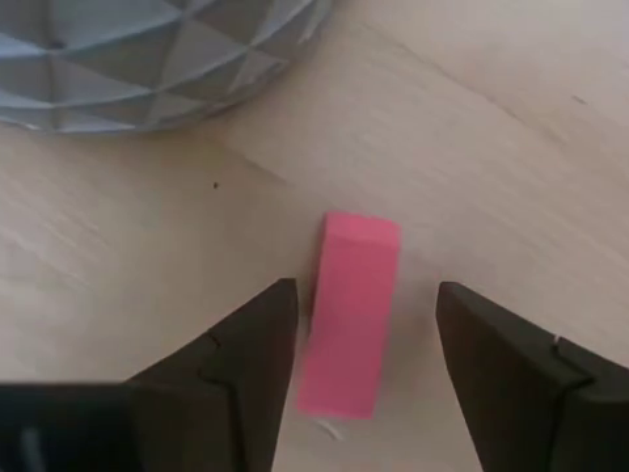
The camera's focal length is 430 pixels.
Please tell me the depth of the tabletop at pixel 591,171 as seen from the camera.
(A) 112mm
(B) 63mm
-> A
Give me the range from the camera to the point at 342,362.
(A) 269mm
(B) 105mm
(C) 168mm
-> B
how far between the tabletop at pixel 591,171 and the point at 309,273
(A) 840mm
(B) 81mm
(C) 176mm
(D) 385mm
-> B
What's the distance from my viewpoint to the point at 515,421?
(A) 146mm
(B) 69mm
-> B
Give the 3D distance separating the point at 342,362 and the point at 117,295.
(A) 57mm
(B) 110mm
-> A
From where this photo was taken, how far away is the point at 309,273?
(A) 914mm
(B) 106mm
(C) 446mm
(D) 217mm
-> B
